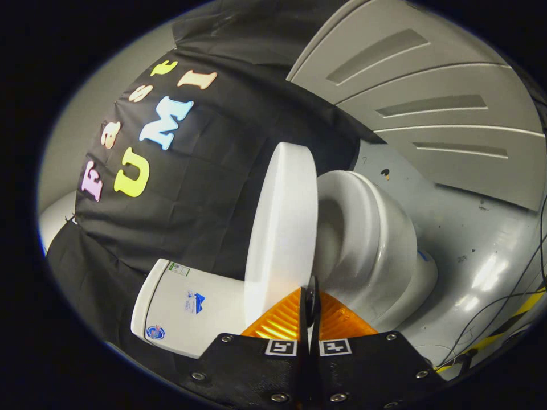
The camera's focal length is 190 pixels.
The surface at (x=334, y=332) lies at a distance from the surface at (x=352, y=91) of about 34.4cm.
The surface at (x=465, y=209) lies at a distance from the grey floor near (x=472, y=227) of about 6.4cm.
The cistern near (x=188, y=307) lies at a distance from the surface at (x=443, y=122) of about 66.4cm.
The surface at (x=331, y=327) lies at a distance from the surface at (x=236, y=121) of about 111.4cm.
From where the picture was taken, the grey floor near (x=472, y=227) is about 25.4cm away.
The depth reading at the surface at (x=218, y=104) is 93.5cm.
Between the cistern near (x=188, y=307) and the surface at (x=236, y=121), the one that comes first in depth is the cistern near (x=188, y=307).
